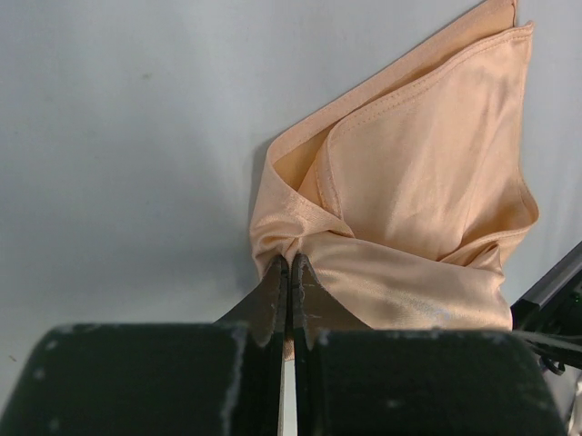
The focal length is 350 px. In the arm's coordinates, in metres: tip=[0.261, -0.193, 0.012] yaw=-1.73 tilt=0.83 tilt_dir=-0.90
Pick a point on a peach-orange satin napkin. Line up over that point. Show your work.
Peach-orange satin napkin: at (427, 173)
Going straight down, the gripper lands at: (282, 256)
Offset right in the picture ≈ 0.097 m
Offset up in the picture ≈ 0.026 m
Picture right, in the arm's axes = (cos(yaw), sin(yaw)) = (cos(-1.73), sin(-1.73)) = (-0.159, -0.987)
Picture up, in the arm's axes = (-sin(yaw), cos(yaw)) = (0.987, -0.159)
Move = offset right × picture right + offset up × picture up = 0.097 × (-0.159, -0.987) + 0.026 × (0.987, -0.159) = (0.010, -0.100) m
New position = tip + move = (0.261, -0.193) + (0.010, -0.100) = (0.271, -0.293) m
Length of the move = √(0.010² + (-0.100)²) = 0.100 m
Lined up to begin with (within 0.02 m)? 0.100 ≥ 0.02, so no
